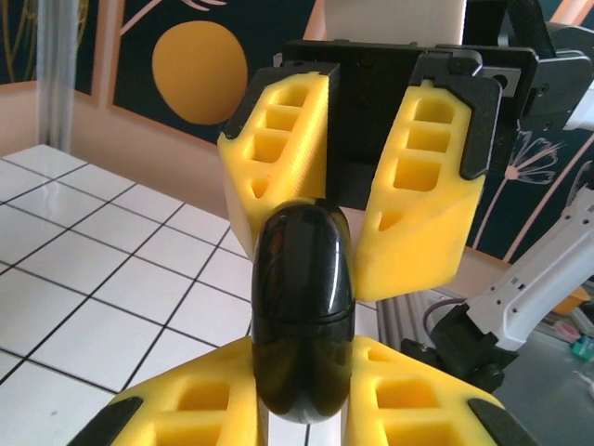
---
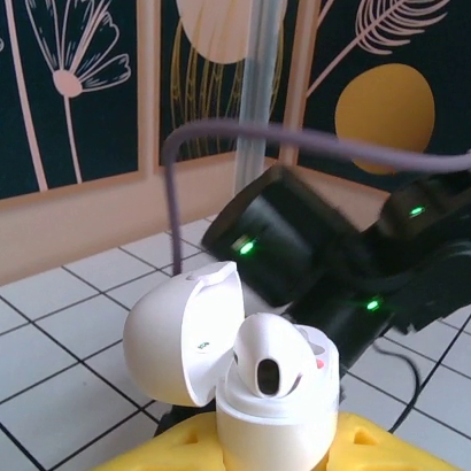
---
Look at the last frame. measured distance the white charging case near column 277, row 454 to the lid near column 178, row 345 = 2 cm
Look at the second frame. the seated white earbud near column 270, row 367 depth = 7 cm
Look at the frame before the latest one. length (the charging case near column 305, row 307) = 4 cm
